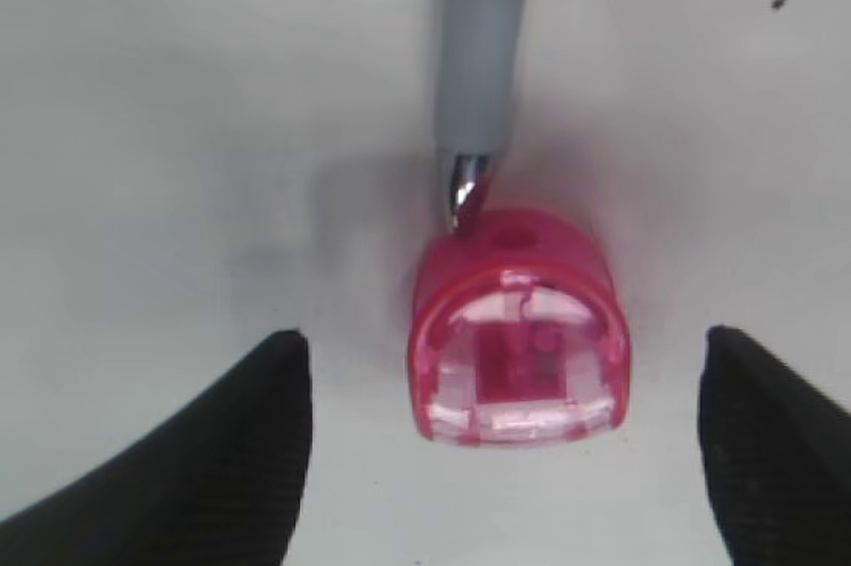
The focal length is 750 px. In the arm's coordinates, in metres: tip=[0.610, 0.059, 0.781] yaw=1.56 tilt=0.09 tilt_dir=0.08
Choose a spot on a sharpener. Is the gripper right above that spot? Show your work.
Sharpener: at (519, 340)
Going straight down, the gripper lands at: (507, 384)
Gap right in the image ≈ 0.002 m
Gap up in the image ≈ 0.008 m
Image right, in the arm's axes = (cos(yaw), sin(yaw)) = (cos(1.56), sin(1.56)) = (0.011, 1.000)
Image up, in the arm's axes = (-sin(yaw), cos(yaw)) = (-1.000, 0.011)
Move = gap right × image right + gap up × image up = 0.002 × (0.011, 1.000) + 0.008 × (-1.000, 0.011) = (-0.008, 0.002) m
Target = tip + move = (0.610, 0.059) + (-0.008, 0.002) = (0.602, 0.061) m
Distance to move = √((-0.008)² + 0.002²) = 0.008 m
Lined up (within 0.02 m)? 0.008 < 0.02, so yes
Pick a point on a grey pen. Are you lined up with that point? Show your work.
Grey pen: at (485, 26)
Going straight down, the gripper lands at: (507, 384)
Gap right in the image ≈ -0.004 m
Gap up in the image ≈ 0.055 m
Image right, in the arm's axes = (cos(yaw), sin(yaw)) = (cos(1.56), sin(1.56)) = (0.011, 1.000)
Image up, in the arm's axes = (-sin(yaw), cos(yaw)) = (-1.000, 0.011)
Move = gap right × image right + gap up × image up = -0.004 × (0.011, 1.000) + 0.055 × (-1.000, 0.011) = (-0.055, -0.003) m
Target = tip + move = (0.610, 0.059) + (-0.055, -0.003) = (0.555, 0.056) m
Distance to move = √((-0.055)² + (-0.003)²) = 0.055 m
Lined up (within 0.02 m)? 0.055 ≥ 0.02, so no
